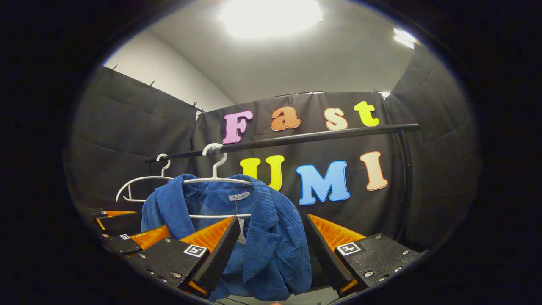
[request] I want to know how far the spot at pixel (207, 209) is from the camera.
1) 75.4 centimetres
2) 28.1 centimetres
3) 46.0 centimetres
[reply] 2
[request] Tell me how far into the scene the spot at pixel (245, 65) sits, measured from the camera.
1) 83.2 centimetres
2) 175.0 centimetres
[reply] 2
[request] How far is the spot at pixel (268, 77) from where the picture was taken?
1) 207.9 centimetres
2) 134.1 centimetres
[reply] 1
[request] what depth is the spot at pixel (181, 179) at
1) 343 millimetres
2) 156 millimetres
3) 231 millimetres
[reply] 3
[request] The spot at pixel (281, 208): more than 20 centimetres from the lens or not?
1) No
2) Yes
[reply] 2
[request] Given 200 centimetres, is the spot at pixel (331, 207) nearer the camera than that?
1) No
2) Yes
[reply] 2
